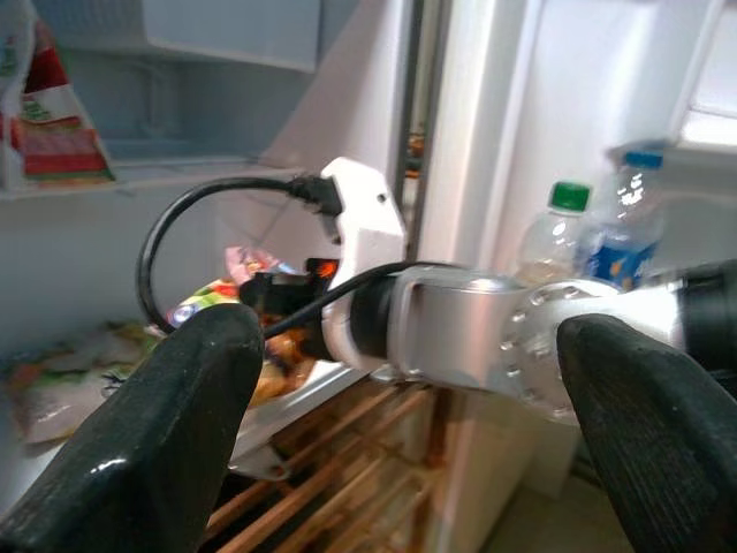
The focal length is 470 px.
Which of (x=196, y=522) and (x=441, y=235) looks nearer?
(x=196, y=522)

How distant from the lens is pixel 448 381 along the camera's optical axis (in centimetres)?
22.1

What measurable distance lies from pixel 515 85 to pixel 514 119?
0.026 meters

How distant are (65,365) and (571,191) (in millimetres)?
447

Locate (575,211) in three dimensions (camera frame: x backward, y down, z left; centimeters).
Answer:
(-38.0, -5.5, -16.6)

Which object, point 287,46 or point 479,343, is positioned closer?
point 479,343

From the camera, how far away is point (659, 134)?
1.261ft

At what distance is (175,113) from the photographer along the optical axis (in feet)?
1.889

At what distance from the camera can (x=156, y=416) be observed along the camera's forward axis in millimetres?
61

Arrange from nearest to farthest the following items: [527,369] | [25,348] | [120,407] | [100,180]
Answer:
[120,407]
[527,369]
[100,180]
[25,348]

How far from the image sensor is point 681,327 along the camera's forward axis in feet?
0.592

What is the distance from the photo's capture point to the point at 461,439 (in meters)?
0.561

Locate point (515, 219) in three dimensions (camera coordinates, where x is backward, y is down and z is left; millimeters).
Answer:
(-456, -58, -141)

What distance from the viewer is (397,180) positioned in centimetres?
47.1

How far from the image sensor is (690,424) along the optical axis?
0.063 meters

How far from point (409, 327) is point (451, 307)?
0.086 feet

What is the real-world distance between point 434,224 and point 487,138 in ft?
0.316

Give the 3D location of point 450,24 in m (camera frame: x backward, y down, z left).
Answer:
(-0.399, -0.218, -0.069)

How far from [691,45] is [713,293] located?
29.6 centimetres

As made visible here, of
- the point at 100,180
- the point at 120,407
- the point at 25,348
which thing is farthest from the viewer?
the point at 25,348

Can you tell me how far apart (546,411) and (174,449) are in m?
0.171

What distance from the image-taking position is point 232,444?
0.086 m

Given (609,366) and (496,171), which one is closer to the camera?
(609,366)
